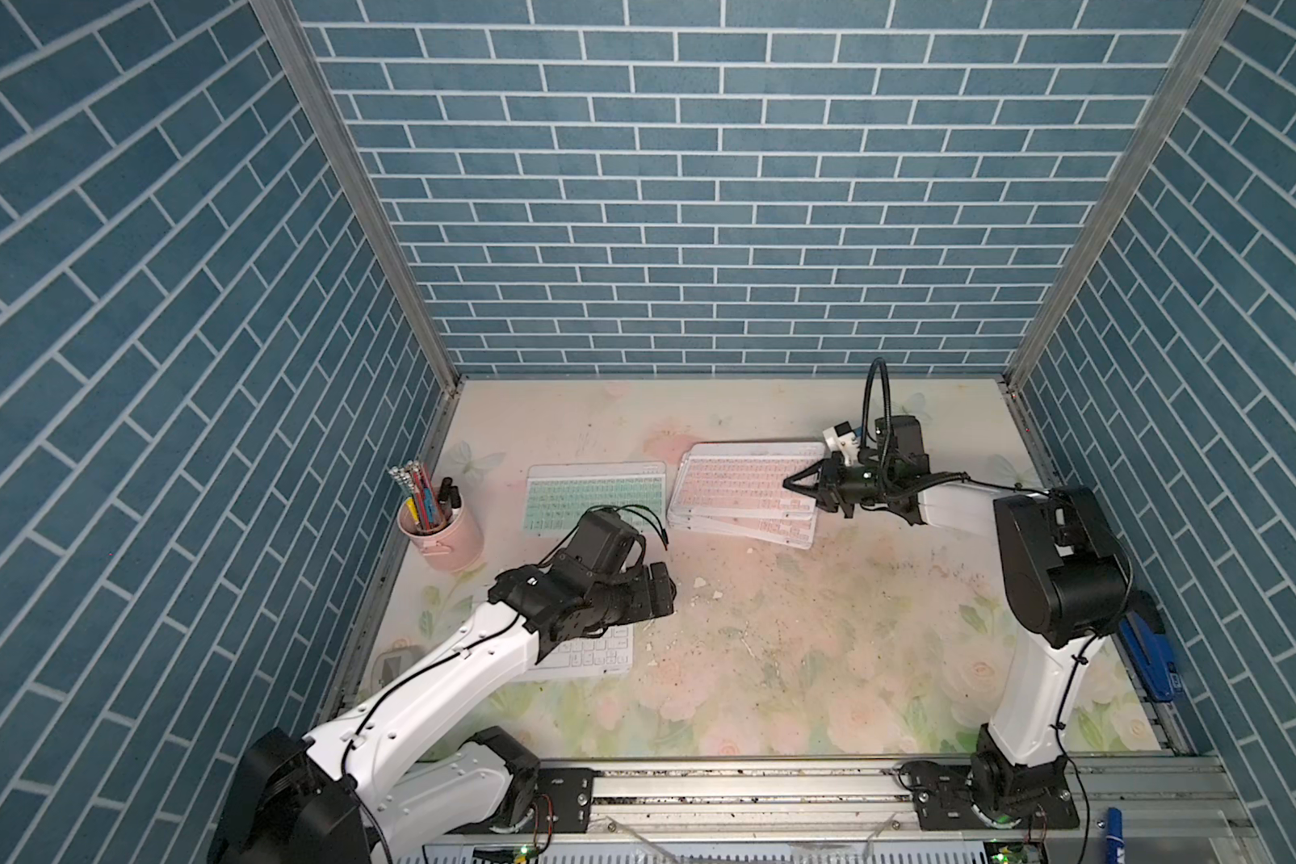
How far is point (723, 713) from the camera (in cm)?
82.3
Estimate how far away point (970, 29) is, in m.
0.787
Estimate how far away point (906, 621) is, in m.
0.907
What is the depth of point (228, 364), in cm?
68.8
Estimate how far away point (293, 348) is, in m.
0.807
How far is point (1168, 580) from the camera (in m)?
0.871
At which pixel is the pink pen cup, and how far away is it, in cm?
(458, 546), 90.7 cm
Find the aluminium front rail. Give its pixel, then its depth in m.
(857, 802), 0.766 m
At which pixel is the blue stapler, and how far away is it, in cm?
(1147, 650), 88.7 cm
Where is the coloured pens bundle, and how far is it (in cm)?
(430, 507), 88.6 cm
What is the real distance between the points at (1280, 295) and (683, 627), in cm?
86.8
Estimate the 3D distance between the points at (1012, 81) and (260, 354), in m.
1.067
